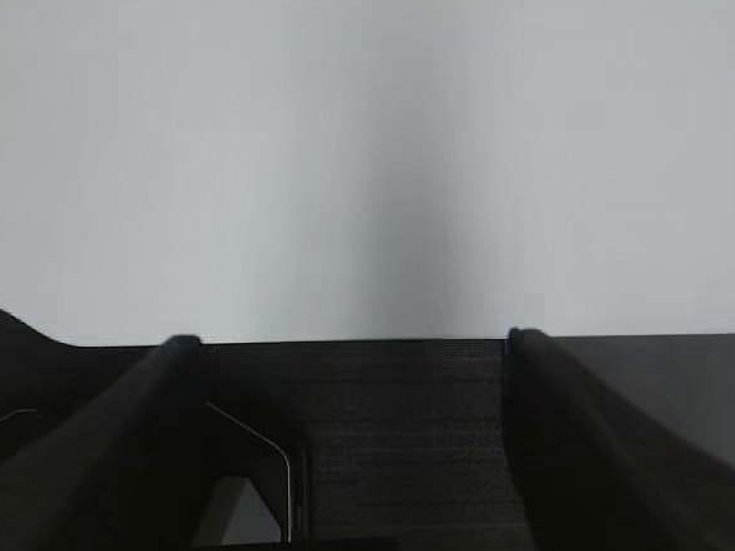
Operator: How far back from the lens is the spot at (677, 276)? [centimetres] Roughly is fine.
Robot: approx. 36 centimetres
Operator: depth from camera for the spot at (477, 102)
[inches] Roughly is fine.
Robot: approx. 14 inches
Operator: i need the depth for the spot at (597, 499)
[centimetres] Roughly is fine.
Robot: approx. 8 centimetres
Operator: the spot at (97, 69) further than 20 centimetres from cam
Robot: yes
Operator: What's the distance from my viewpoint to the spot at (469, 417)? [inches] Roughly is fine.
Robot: approx. 39 inches
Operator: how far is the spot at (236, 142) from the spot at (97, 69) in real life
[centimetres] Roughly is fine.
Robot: approx. 9 centimetres
